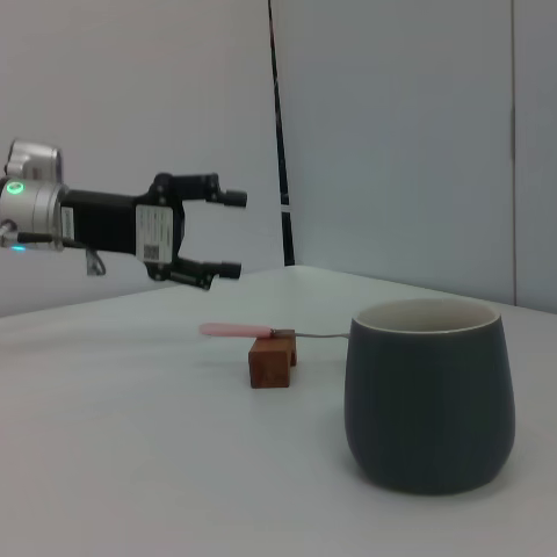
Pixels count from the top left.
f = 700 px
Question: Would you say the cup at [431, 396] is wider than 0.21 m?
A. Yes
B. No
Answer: B.

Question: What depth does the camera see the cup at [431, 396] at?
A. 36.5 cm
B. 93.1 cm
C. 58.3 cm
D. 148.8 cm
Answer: A.

